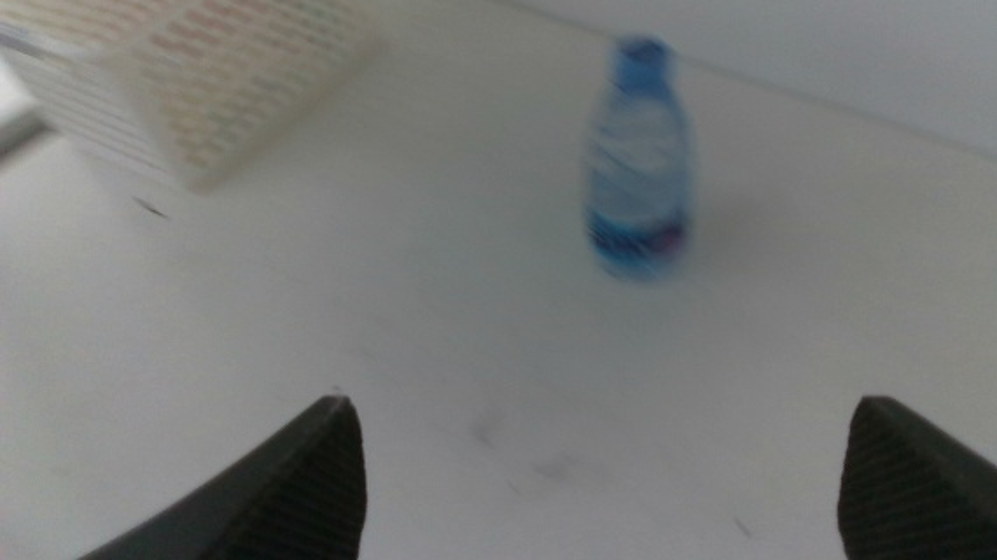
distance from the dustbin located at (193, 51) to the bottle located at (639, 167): 33.9 cm
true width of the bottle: 6.2 cm
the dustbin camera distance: 56.3 cm
